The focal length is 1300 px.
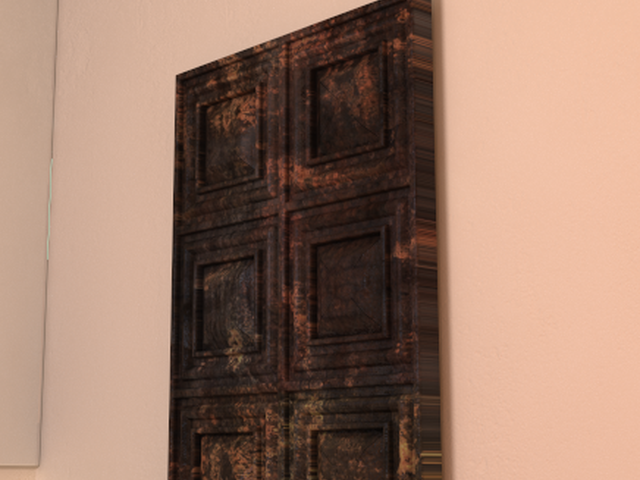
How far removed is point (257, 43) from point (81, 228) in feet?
2.15

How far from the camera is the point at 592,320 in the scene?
6.13 feet

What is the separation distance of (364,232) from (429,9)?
1.27ft

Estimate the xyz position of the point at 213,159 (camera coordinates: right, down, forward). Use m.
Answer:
(-0.20, -0.15, 2.46)

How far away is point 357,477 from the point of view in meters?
2.07

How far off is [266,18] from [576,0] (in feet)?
2.41

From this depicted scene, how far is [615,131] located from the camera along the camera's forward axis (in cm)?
189

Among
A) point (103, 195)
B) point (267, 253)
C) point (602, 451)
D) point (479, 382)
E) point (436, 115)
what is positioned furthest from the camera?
point (103, 195)

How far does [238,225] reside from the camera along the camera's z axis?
2.40m

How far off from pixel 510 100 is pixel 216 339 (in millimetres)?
720

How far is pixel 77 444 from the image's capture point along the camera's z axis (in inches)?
110

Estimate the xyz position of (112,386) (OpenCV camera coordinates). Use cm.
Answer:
(-44, 31, 272)

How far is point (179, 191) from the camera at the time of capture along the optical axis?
254cm

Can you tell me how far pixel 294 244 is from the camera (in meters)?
2.26

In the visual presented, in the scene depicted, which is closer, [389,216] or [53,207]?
[389,216]

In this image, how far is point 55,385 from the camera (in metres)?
2.88

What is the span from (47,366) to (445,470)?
3.95 feet

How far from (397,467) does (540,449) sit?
243 millimetres

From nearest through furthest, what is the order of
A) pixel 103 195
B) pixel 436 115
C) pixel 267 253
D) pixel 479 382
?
1. pixel 479 382
2. pixel 436 115
3. pixel 267 253
4. pixel 103 195

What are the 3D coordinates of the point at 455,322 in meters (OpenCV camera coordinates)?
(0.21, 0.13, 2.05)

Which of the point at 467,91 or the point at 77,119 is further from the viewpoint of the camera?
the point at 77,119

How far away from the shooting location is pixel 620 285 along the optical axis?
1.84 metres

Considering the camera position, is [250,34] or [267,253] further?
[250,34]
